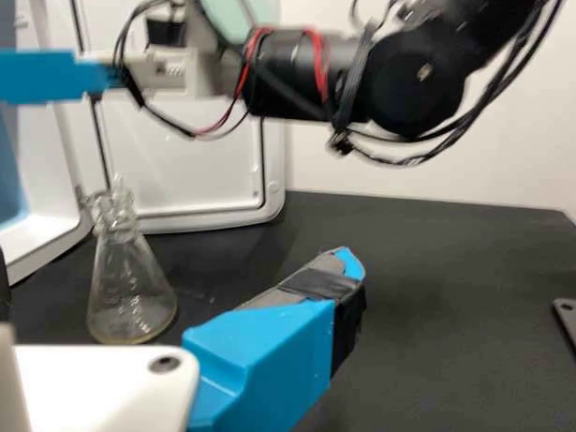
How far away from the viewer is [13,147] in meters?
0.532

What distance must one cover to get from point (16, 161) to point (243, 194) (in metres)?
0.292

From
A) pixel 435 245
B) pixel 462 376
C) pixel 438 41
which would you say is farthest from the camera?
pixel 435 245

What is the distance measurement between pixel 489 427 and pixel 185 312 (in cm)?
27.0

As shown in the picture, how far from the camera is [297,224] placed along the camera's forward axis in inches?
23.58

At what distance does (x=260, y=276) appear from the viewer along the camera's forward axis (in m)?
0.469

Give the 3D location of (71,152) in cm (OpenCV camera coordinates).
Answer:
(-26.8, -7.9, 52.2)

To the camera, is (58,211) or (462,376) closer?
(462,376)

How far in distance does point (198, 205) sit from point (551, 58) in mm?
536

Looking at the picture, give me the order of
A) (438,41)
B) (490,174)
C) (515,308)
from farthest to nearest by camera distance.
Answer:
(490,174) > (515,308) > (438,41)

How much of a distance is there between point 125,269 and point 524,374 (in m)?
0.332

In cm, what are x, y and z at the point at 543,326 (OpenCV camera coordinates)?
(23.3, 10.1, 39.0)

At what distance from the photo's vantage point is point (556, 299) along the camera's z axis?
42.3 cm

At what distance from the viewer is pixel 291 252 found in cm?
52.2

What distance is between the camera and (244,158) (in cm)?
57.3

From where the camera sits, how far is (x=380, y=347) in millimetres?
360

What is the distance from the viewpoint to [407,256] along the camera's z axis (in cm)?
50.7

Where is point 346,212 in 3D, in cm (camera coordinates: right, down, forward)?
(8.9, -0.6, 63.9)

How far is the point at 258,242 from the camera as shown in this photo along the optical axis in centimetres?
55.1

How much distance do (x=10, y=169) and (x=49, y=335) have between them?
0.275 m

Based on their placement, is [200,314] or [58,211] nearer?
[200,314]

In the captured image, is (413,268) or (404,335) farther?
(413,268)

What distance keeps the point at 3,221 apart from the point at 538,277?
2.136ft
